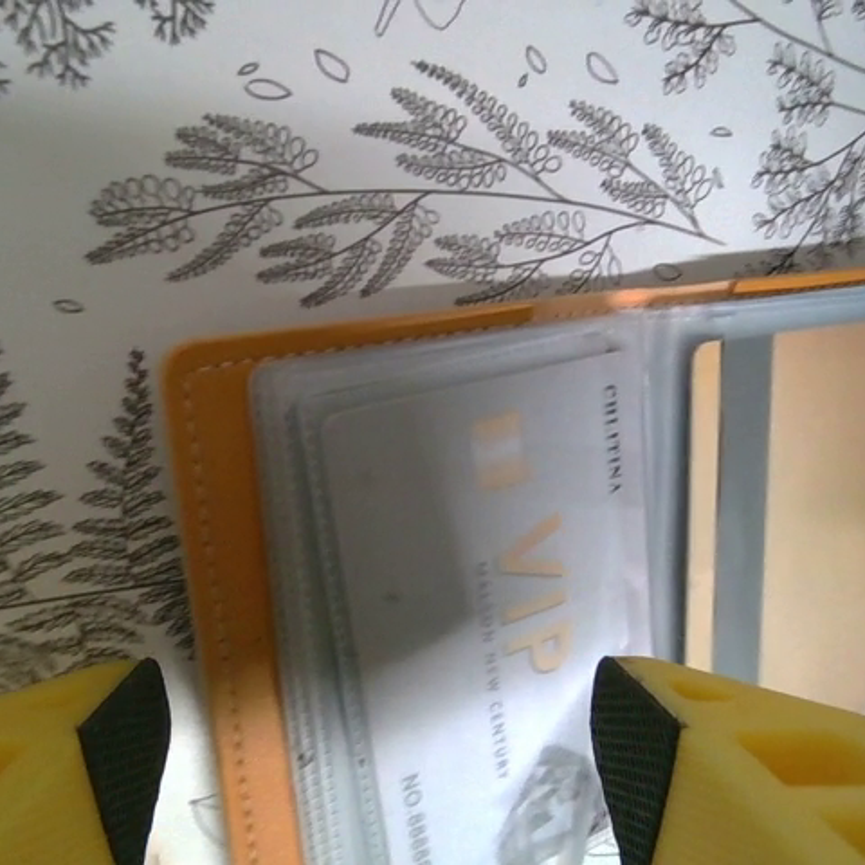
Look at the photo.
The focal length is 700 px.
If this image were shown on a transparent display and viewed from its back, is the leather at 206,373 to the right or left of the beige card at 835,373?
right
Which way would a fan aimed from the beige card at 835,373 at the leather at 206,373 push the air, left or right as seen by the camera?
left
